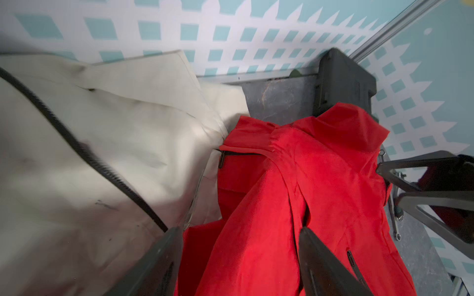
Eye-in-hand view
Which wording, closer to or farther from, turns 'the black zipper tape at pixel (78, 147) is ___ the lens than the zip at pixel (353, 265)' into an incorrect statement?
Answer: farther from
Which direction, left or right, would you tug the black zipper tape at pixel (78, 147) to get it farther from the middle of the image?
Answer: left
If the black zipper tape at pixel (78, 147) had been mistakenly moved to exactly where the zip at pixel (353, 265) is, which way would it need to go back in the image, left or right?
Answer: left
